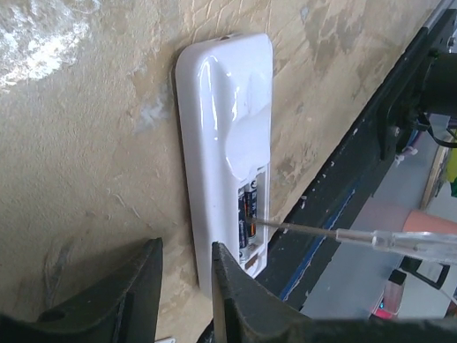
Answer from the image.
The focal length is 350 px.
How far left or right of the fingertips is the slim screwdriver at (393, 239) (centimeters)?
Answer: 8.8 centimetres right
